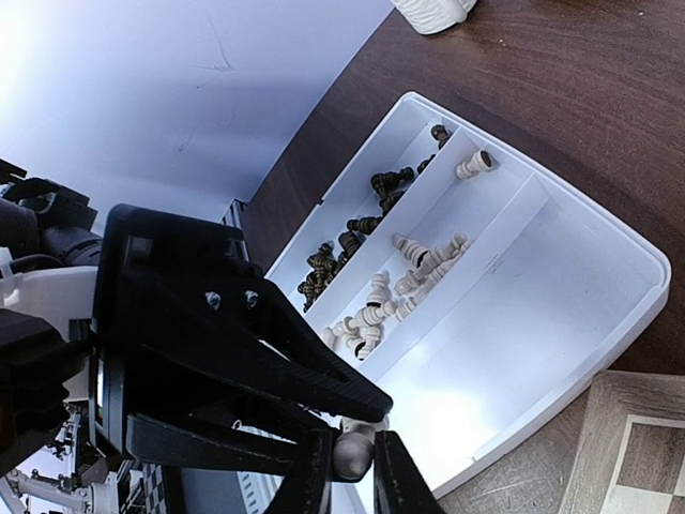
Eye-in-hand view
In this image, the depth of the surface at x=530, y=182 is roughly 198 mm.
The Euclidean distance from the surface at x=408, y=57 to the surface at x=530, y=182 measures 293 mm.
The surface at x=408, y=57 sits 406 mm from the camera.
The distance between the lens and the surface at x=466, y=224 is 259 mm.
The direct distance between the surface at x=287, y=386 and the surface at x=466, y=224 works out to 203 mm.
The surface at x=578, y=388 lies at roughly 147 mm from the camera.
